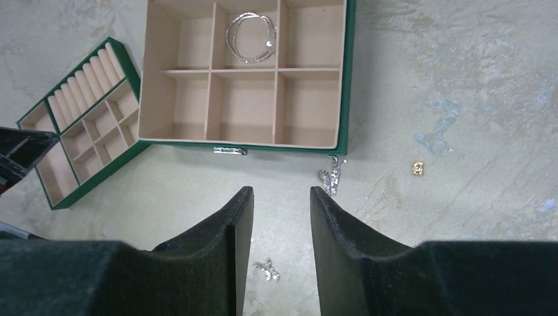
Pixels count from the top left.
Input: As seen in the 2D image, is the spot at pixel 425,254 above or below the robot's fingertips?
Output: below
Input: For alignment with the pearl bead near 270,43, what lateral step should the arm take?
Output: 0.014 m left
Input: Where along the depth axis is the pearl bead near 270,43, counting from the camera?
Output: ~0.319 m
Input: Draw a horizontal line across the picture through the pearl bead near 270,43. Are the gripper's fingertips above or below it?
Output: below
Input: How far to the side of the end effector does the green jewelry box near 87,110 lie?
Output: 0.274 m left
